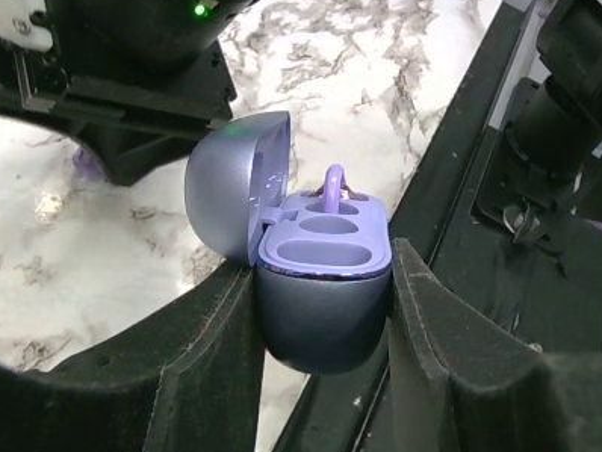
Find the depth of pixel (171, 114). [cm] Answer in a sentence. The depth of pixel (171, 114) is 25.8 cm.
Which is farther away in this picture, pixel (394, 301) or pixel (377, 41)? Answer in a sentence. Of pixel (394, 301) and pixel (377, 41), the one sitting further away is pixel (377, 41).
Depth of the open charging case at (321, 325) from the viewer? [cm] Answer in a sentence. Relative to the camera, the open charging case at (321, 325) sits at a depth of 11.2 cm.
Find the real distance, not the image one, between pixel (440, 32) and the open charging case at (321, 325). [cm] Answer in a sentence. The distance from pixel (440, 32) to the open charging case at (321, 325) is 49.5 cm.
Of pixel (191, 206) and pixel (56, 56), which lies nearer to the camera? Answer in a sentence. Of pixel (191, 206) and pixel (56, 56), the shallower in depth is pixel (191, 206).
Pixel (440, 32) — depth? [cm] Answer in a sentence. In camera coordinates, pixel (440, 32) has a depth of 54.4 cm.
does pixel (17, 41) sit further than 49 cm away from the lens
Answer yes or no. No.
